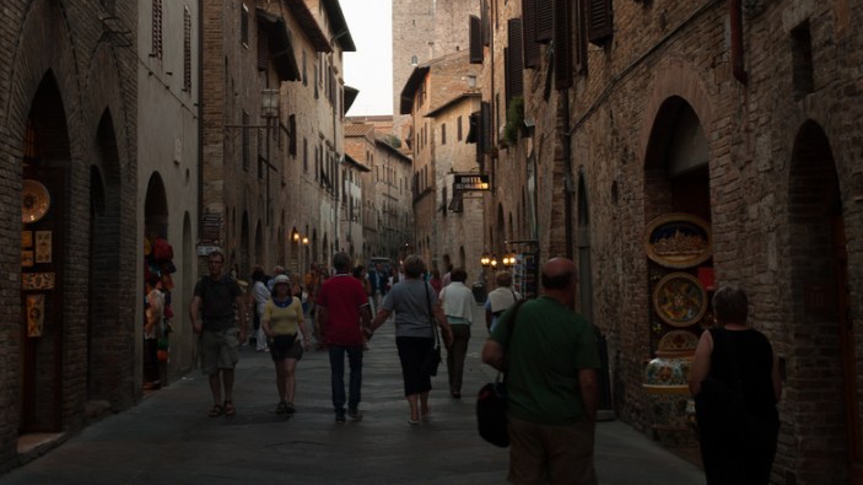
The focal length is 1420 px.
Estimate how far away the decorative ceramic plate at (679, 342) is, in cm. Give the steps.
Edge pixels: (657, 343), (697, 343)
Real size ~ 33.6 cm
Size in the image = 697 - 657 = 40 px
Distance = focal length * real size / size in the image = 1420 * 33.6 / 40 = 1192.8 cm
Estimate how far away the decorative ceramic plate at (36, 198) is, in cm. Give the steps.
Edge pixels: (31, 179), (31, 223)
Real size ~ 40.1 cm
Size in the image = 223 - 179 = 44 px
Distance = focal length * real size / size in the image = 1420 * 40.1 / 44 = 1294.1 cm
